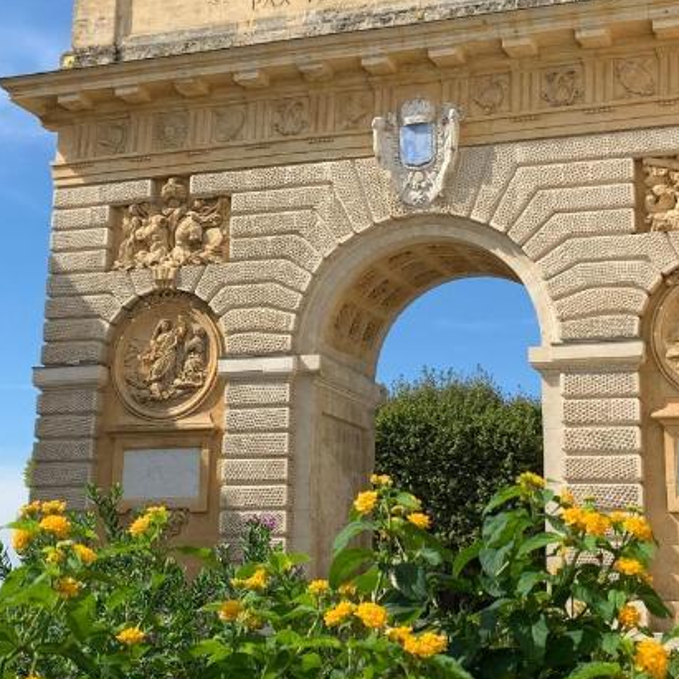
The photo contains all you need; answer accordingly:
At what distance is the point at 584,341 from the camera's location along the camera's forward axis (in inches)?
643

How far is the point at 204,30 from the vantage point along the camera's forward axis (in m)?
19.1

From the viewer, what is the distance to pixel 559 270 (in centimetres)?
1666

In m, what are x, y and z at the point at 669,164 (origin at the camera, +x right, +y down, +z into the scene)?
(3.88, -2.06, 16.42)

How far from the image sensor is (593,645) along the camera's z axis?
375 cm

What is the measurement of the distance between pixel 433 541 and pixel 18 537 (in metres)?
1.26

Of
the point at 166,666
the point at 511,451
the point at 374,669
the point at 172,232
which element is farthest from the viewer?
the point at 511,451

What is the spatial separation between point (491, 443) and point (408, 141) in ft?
62.5

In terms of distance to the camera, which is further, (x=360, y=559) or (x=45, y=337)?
(x=45, y=337)

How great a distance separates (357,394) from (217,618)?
14511mm

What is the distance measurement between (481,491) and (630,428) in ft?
62.7

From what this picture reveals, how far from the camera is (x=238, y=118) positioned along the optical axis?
1843cm

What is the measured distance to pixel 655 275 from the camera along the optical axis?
1619 cm

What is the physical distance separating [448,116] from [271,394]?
411cm

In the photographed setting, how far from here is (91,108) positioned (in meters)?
19.2

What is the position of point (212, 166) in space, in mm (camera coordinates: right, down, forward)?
(-1692, -2309, 18490)

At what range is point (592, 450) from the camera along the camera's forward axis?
1609 cm

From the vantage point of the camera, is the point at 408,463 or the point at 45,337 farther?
the point at 408,463

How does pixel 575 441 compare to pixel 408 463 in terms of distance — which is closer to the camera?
pixel 575 441

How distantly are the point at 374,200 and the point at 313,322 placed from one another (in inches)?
68.0

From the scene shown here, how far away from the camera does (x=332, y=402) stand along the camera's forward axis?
18396 millimetres

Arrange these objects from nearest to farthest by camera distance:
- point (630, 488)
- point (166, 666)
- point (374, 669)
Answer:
point (374, 669)
point (166, 666)
point (630, 488)

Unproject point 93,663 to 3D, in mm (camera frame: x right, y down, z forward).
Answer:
(-632, 827, 3651)
